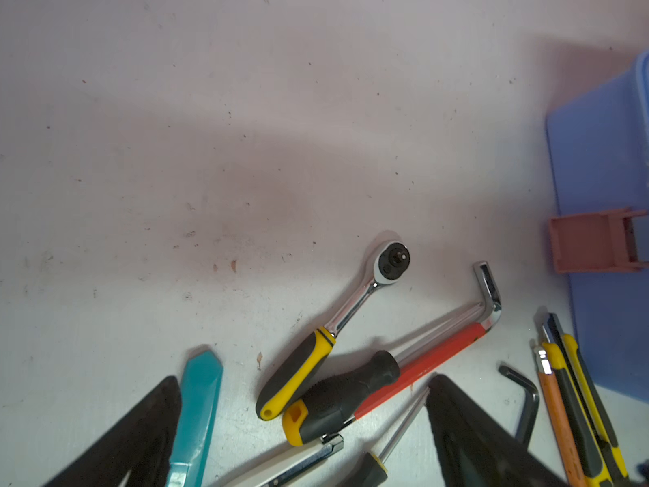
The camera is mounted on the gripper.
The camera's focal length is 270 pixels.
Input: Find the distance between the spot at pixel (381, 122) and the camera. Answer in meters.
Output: About 0.230 meters from the camera.
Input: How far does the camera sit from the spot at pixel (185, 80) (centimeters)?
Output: Approximately 18.2 centimeters.
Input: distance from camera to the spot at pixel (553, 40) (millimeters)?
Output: It's 303 millimeters away.
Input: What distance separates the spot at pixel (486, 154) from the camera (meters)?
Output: Estimated at 0.263 meters.
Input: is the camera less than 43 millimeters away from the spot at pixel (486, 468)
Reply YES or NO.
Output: NO
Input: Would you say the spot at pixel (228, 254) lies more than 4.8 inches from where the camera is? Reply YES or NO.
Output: YES
